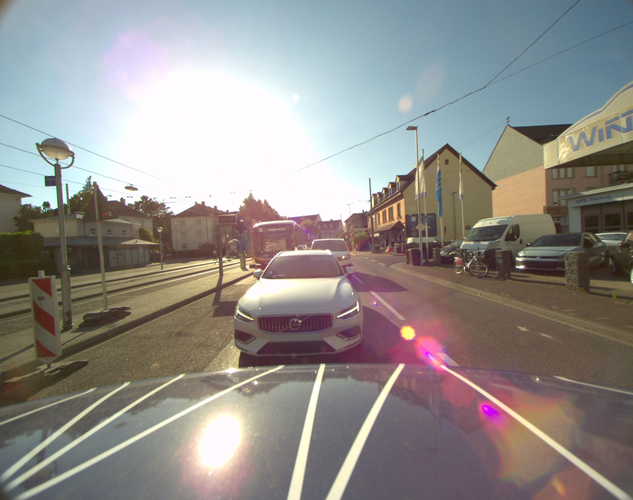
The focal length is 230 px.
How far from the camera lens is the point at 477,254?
350 inches

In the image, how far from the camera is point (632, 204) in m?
13.1

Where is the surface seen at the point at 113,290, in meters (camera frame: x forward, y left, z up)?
(10.73, 9.02, -1.81)

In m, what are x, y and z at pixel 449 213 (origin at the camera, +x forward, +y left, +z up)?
(28.45, -16.50, 4.51)

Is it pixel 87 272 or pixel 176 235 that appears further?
pixel 176 235

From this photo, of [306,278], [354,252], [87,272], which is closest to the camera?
[306,278]

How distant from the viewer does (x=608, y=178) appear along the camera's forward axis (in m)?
27.9

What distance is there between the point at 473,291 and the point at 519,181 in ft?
118

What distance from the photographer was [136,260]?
29.7 m

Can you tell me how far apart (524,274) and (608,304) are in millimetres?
4269

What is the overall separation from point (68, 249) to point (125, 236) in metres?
7.92

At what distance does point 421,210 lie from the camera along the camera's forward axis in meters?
28.3

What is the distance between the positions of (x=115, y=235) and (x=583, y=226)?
148ft

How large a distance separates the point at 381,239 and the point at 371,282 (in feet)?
101

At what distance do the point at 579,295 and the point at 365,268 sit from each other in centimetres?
1054

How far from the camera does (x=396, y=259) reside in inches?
852

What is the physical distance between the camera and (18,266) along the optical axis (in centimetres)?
1839

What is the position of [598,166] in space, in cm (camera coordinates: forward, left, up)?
(719, -905, 267)

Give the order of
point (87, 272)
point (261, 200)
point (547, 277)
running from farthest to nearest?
point (261, 200), point (87, 272), point (547, 277)

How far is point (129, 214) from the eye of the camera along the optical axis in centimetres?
5926

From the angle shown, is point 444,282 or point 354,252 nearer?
point 444,282

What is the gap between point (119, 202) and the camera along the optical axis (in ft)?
200

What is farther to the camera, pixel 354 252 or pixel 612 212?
pixel 354 252
